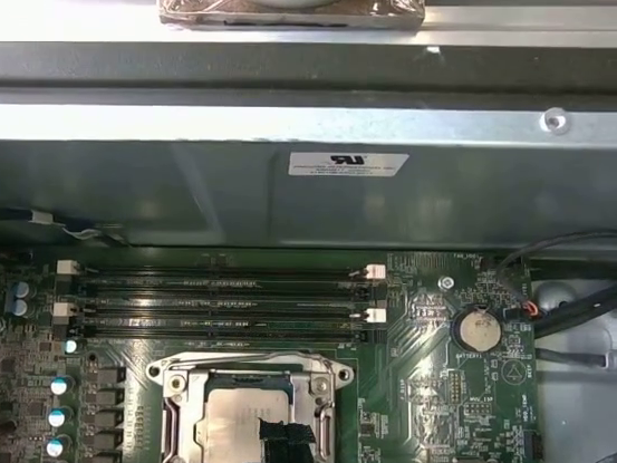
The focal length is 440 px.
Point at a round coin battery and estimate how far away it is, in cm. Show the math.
Pixel: (478, 328)
Endpoints: (452, 324), (502, 332)
Size in pixels = √((502 − 452)² + (332 − 324)²) = 51 px
Actual size ≈ 2.4 cm
Depth = focal length × actual size ÷ size in pixels = 440 × 2.4 ÷ 51 = 20.7 cm
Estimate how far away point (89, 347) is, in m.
0.224
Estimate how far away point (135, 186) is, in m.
0.142
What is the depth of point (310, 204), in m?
0.157
